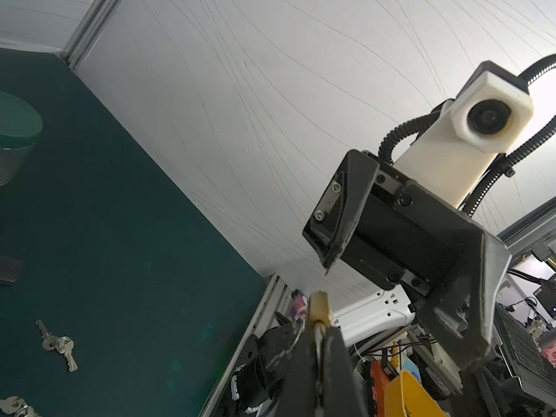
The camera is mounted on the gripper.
(1) Relative to the camera, is pixel column 196, row 184 nearer than pixel column 359, row 67? Reply YES or NO.
Solution: NO.
(2) I'd like the distance from the camera to pixel column 322, row 153. Measure in inches. Just the number.
Solution: 28.5
(3) Out of pixel column 323, row 368 and pixel column 48, row 171, which one is the farther away?
Solution: pixel column 48, row 171
(4) From where this photo was taken, how far away is pixel column 221, row 125 in inches? Just the number.
Solution: 30.4
(5) Using depth, how far is pixel column 196, row 184 from pixel column 359, row 67 in inches? Just the number.
Solution: 19.3
(6) Is pixel column 274, row 67 less than 34 inches out from the lens? Reply YES or NO.
Solution: YES.
